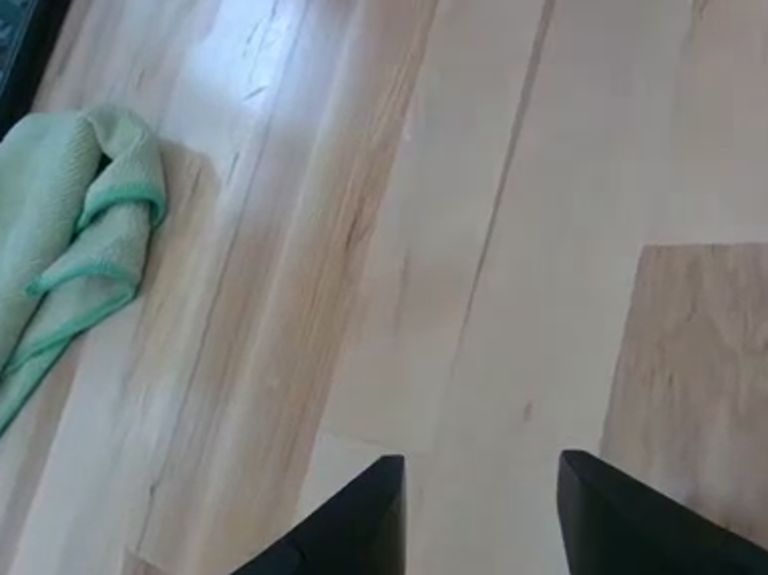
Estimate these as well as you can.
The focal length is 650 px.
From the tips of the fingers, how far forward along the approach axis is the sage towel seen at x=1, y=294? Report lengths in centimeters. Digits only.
21.8
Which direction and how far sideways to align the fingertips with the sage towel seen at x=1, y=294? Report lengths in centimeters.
21.9 left
